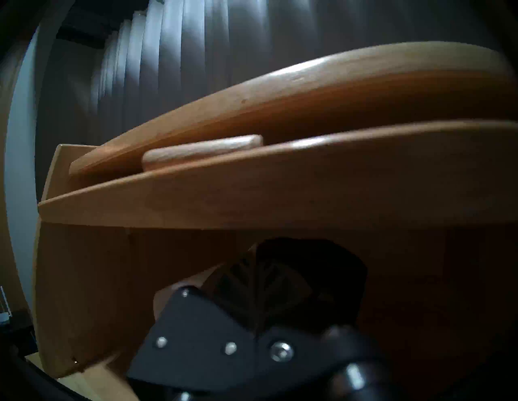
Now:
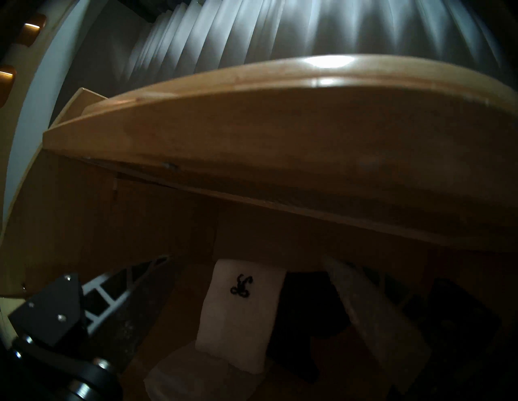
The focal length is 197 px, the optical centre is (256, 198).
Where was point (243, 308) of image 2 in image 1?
hidden
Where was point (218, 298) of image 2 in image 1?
hidden
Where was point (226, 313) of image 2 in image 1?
hidden
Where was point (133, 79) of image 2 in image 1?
[101, 109]
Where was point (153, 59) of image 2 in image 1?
[114, 83]
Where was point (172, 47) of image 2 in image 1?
[129, 66]
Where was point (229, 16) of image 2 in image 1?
[176, 18]
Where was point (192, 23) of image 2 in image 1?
[141, 36]
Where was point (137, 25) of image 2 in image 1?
[89, 56]
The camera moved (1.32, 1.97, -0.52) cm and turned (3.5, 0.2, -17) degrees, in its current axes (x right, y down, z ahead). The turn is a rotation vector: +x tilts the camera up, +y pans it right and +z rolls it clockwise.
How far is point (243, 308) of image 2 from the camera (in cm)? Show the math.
Same point in image 1: hidden, so can't triangulate
Estimated depth ≈ 16.4 cm
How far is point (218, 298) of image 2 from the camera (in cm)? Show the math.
Same point in image 1: hidden, so can't triangulate
Estimated depth ≈ 17.7 cm
